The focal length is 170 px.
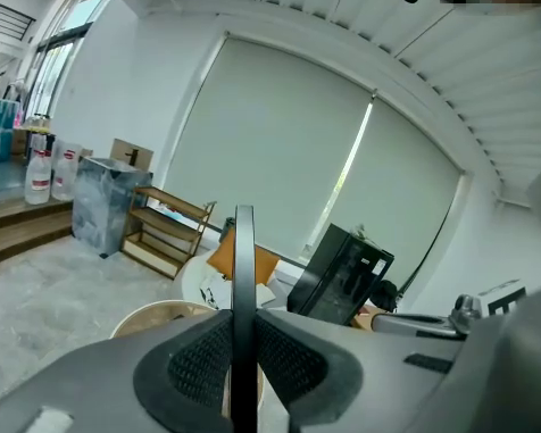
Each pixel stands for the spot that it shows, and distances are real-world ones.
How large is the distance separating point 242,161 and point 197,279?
3.875 feet

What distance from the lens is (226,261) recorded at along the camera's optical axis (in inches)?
54.08

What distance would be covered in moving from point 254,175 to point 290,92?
940 mm

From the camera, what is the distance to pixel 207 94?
1.51 meters

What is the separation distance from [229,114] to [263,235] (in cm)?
132.0

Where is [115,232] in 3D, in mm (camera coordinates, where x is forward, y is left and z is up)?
(1115, 1336, -126)

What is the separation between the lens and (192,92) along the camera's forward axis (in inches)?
56.40

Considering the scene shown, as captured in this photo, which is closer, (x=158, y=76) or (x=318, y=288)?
(x=318, y=288)

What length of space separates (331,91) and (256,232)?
1700mm

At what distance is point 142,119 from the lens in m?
1.32

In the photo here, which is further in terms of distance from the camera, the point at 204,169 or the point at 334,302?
the point at 204,169

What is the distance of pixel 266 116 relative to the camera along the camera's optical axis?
1597 mm

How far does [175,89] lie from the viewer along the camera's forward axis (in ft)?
4.26

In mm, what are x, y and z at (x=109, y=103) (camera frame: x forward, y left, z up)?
(1229, 1744, 1343)

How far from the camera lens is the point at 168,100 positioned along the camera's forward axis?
1317 millimetres

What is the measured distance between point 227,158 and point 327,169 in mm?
1022

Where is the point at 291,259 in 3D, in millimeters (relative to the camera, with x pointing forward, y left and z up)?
(1915, -244, -485)

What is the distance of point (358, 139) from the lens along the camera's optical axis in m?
1.69

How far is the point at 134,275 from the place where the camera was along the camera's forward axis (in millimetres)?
1110

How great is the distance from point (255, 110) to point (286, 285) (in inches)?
71.64

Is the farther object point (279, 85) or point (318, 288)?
point (279, 85)
